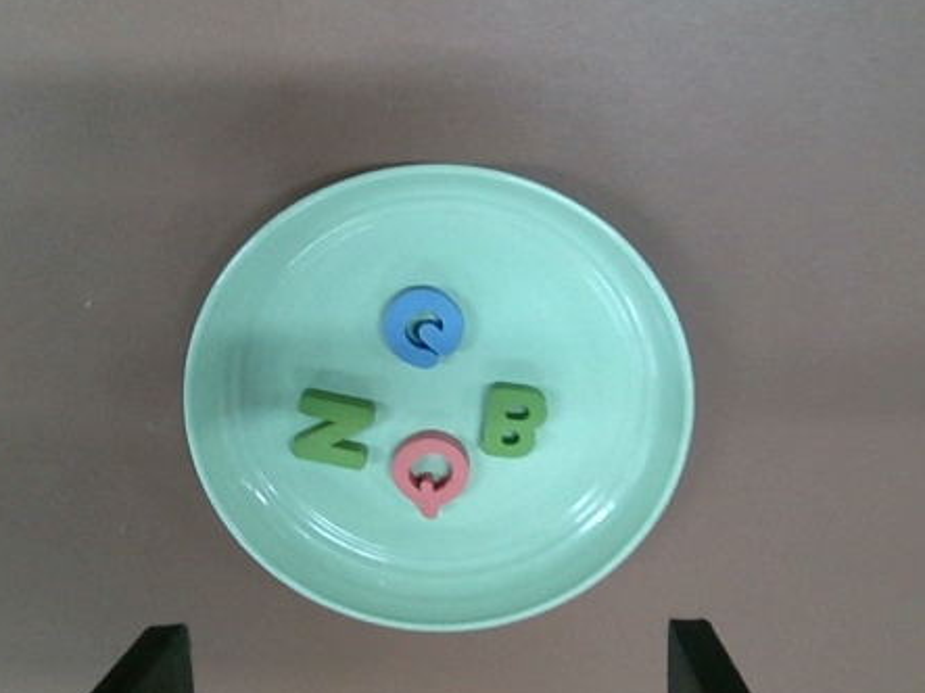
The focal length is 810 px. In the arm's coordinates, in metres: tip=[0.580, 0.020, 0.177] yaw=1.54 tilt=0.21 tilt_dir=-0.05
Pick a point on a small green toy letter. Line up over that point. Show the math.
Small green toy letter: at (322, 443)
Where the gripper would land: (453, 354)
Gap right in the image ~ -0.055 m
Gap up in the image ~ -0.037 m
Image right, in the arm's axes = (cos(yaw), sin(yaw)) = (cos(1.54), sin(1.54)) = (0.031, 1.000)
Image up, in the arm's axes = (-sin(yaw), cos(yaw)) = (-1.000, 0.031)
Move = gap right * image right + gap up * image up = -0.055 * (0.031, 1.000) + (-0.037) * (-1.000, 0.031) = (0.035, -0.056) m
Goal = tip + move = (0.580, 0.020) + (0.035, -0.056) = (0.615, -0.036) m
Length of the move = sqrt(0.035**2 + (-0.056)**2) = 0.066 m
Lined up before moving (within 0.02 m)? 0.066 >= 0.02, so no
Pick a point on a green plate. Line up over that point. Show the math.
Green plate: at (568, 318)
Where the gripper would land: (453, 354)
Gap right in the image ~ 0.046 m
Gap up in the image ~ 0.014 m
Image right, in the arm's axes = (cos(yaw), sin(yaw)) = (cos(1.54), sin(1.54)) = (0.031, 1.000)
Image up, in the arm's axes = (-sin(yaw), cos(yaw)) = (-1.000, 0.031)
Move = gap right * image right + gap up * image up = 0.046 * (0.031, 1.000) + 0.014 * (-1.000, 0.031) = (-0.013, 0.046) m
Goal = tip + move = (0.580, 0.020) + (-0.013, 0.046) = (0.567, 0.066) m
Length of the move = sqrt((-0.013)**2 + 0.046**2) = 0.048 m
Lined up before moving (within 0.02 m)? 0.048 >= 0.02, so no
